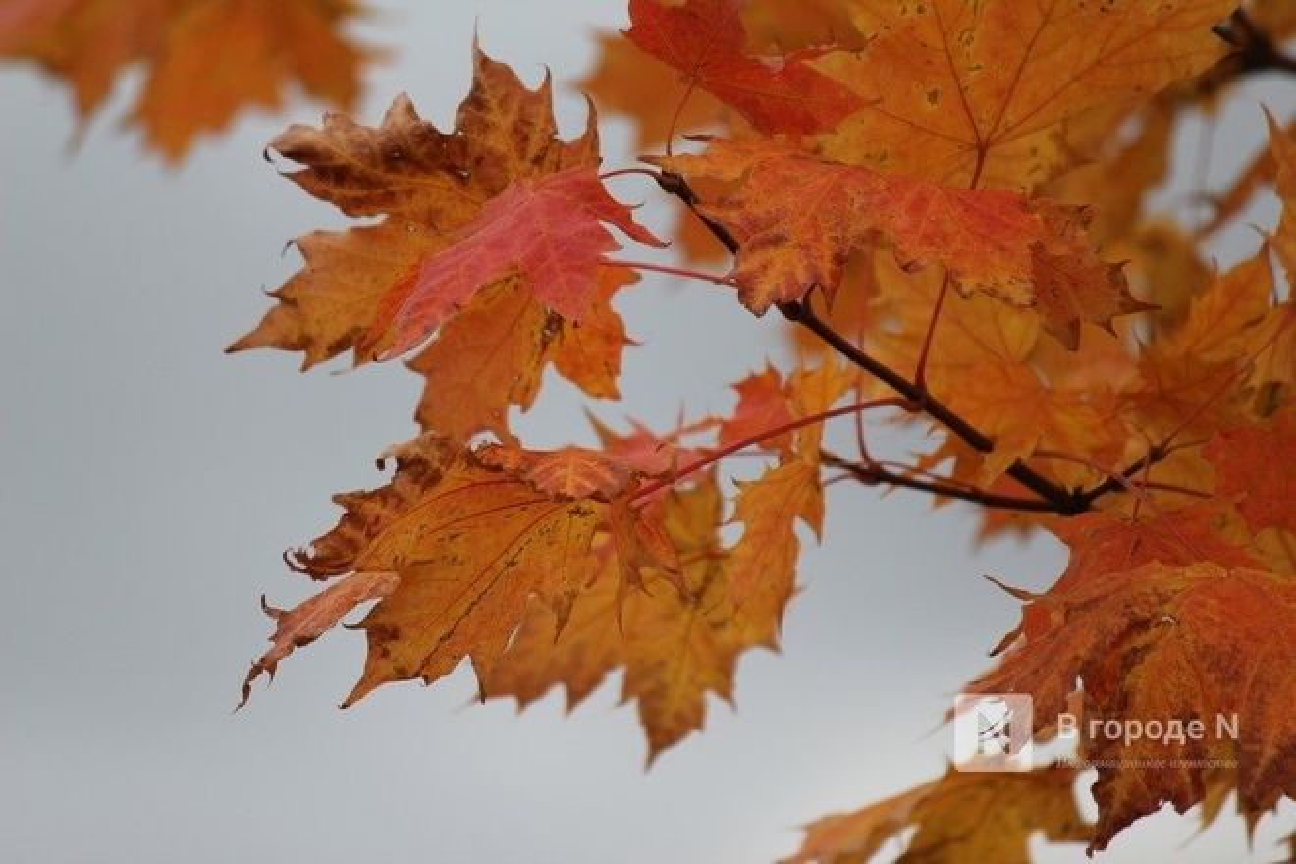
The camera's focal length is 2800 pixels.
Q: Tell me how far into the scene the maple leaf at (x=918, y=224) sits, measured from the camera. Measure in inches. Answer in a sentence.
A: The distance from the camera to the maple leaf at (x=918, y=224) is 30.5 inches.
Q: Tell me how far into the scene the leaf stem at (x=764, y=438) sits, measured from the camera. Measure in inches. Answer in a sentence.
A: The distance from the camera to the leaf stem at (x=764, y=438) is 33.3 inches.
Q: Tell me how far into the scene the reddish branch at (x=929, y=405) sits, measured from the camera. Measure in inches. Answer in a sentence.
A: The distance from the camera to the reddish branch at (x=929, y=405) is 33.9 inches.
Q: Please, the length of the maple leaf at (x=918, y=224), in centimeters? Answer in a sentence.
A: Measured along its longest side, the maple leaf at (x=918, y=224) is about 14.1 centimeters.
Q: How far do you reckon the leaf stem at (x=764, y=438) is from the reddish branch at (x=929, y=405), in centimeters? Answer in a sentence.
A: Taking depth into account, the leaf stem at (x=764, y=438) and the reddish branch at (x=929, y=405) are 5.5 centimeters apart.
